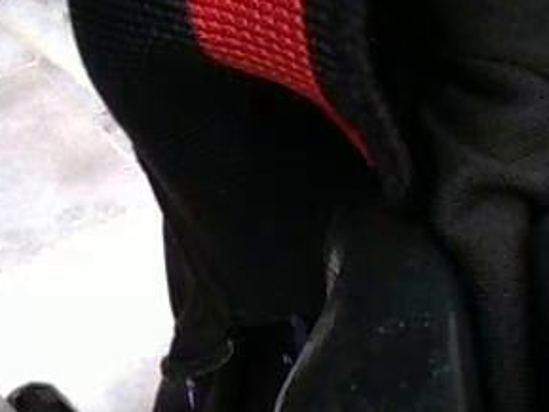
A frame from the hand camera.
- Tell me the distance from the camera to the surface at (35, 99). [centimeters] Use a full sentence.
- The camera is separated from the surface at (35, 99) by 97.3 cm.
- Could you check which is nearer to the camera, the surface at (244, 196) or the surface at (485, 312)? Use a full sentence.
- From the camera's viewpoint, the closer of the surface at (244, 196) and the surface at (485, 312) is the surface at (485, 312).
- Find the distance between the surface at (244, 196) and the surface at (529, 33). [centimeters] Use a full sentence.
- The distance from the surface at (244, 196) to the surface at (529, 33) is 4.4 cm.
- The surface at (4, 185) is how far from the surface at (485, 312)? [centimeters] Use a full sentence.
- A string stretched from the surface at (485, 312) to the surface at (4, 185) would measure 92.5 cm.
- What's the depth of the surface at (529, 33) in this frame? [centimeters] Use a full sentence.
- The scene depth at the surface at (529, 33) is 6.9 cm.
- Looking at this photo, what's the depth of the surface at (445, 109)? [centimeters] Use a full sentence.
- The surface at (445, 109) sits 7.2 cm from the camera.
